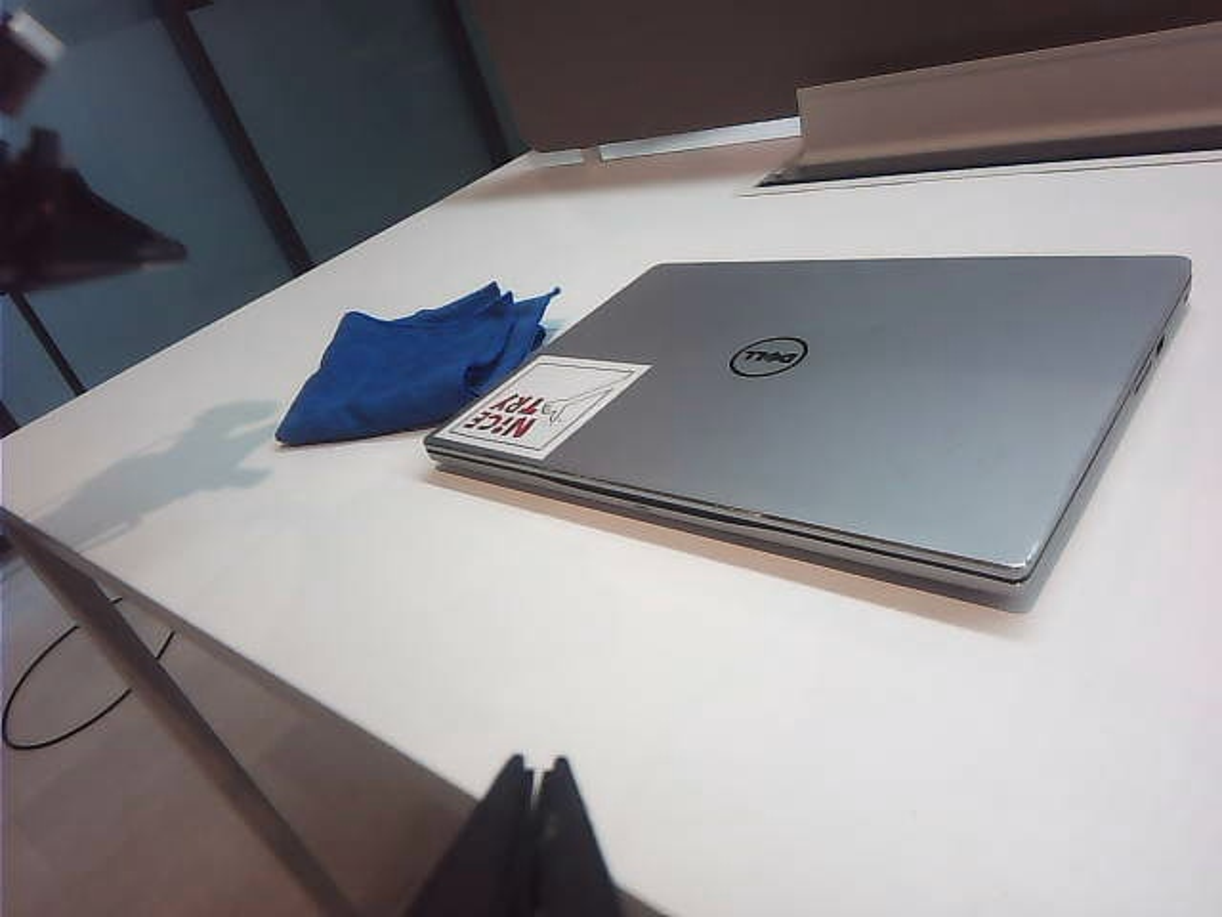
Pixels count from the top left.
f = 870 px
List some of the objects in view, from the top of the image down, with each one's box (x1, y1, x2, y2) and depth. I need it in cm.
1. silver laptop: [426, 256, 1191, 592]; 35.4 cm
2. blue cloth: [275, 283, 559, 445]; 60.9 cm

